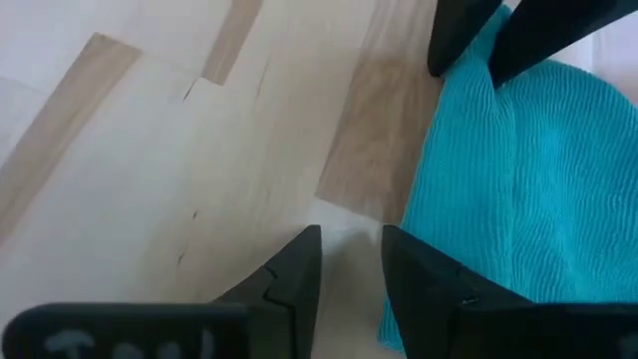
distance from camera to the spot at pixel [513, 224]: 5 inches
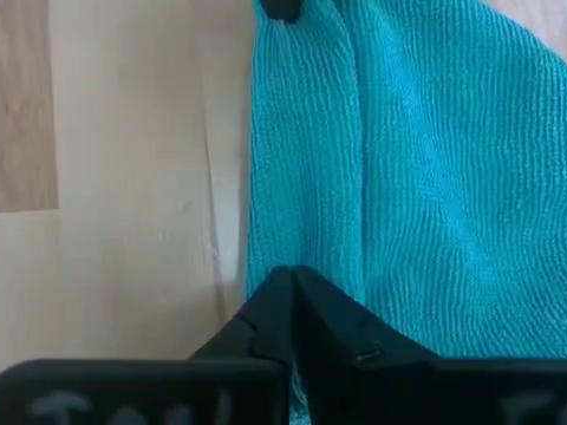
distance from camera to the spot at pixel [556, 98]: 5 inches
